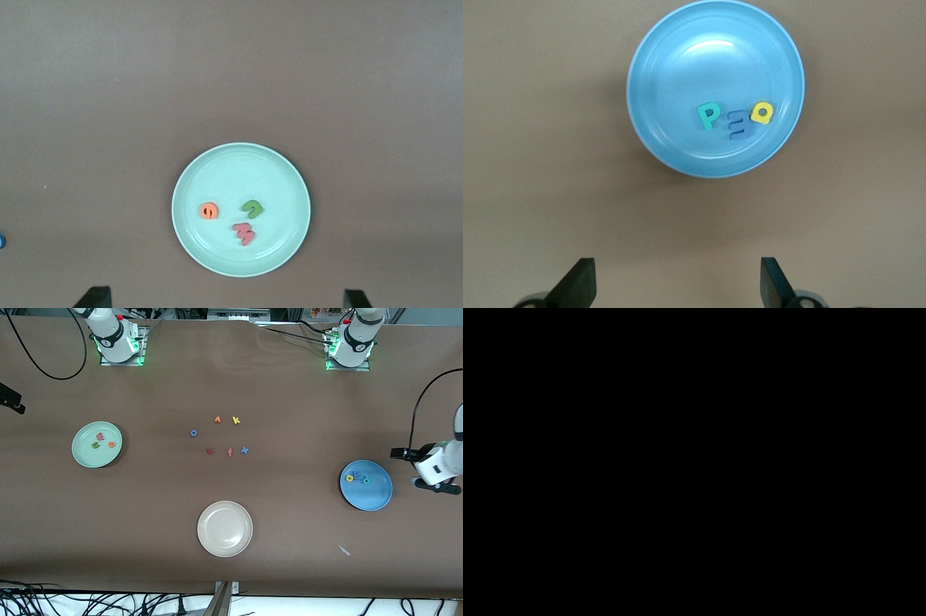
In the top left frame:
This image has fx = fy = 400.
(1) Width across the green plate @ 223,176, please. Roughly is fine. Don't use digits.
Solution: twenty centimetres
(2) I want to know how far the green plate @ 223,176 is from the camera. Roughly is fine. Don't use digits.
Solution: fifty-seven centimetres
